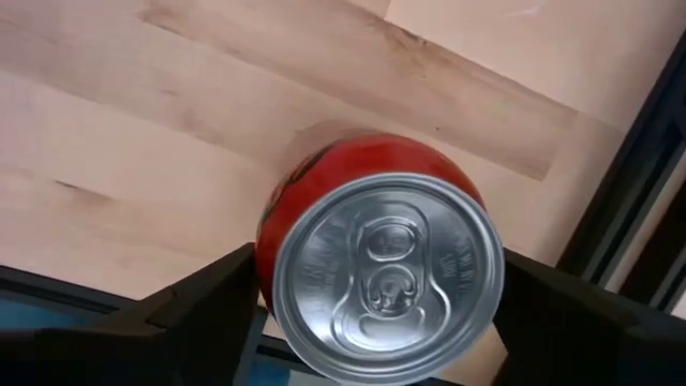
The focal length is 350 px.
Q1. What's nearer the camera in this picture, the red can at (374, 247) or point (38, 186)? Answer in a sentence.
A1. Between point (38, 186) and the red can at (374, 247), the nearer to the camera turns out to be the red can at (374, 247).

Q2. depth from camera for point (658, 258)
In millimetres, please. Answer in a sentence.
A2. The z-distance from the camera to point (658, 258) is 203 millimetres.

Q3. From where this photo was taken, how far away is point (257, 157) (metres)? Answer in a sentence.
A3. Relative to the camera, point (257, 157) sits at a depth of 0.183 metres.

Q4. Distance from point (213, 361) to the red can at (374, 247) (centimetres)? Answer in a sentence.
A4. The distance of the red can at (374, 247) from point (213, 361) is about 4.5 centimetres.

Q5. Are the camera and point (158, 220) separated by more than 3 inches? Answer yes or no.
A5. yes

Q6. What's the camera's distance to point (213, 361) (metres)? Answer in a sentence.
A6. The distance from the camera to point (213, 361) is 0.076 metres.

